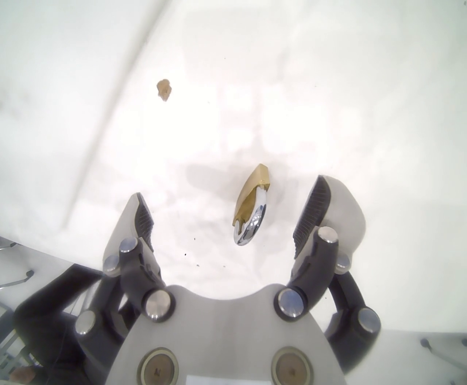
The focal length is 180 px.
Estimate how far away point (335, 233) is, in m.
0.069
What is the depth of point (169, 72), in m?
0.122
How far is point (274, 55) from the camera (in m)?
0.111
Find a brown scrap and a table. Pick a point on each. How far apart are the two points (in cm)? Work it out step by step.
Brown scrap: at (164, 89), depth ≈ 12.8 cm
Table: at (329, 90), depth ≈ 11.5 cm
Difference in the image plane ≈ 11.5 cm
Depth difference = 12.8 - 11.5 = 1.3 cm
Total distance = √(difference in the image plane² + depth difference²) = √(11.5² + 1.3²) = 11.6 cm
